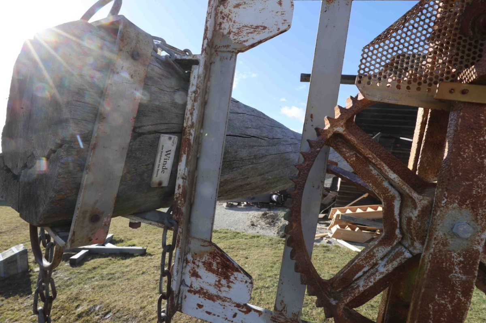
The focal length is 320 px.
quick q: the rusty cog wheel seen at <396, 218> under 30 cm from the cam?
no
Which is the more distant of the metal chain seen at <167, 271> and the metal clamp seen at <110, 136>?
the metal chain
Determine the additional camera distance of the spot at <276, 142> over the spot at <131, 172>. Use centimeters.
about 27.3 cm
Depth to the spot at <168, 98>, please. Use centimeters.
about 72.3 cm
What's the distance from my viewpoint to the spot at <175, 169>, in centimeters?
about 75.5 cm
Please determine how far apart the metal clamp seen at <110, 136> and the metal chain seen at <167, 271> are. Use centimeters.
about 34.0 cm
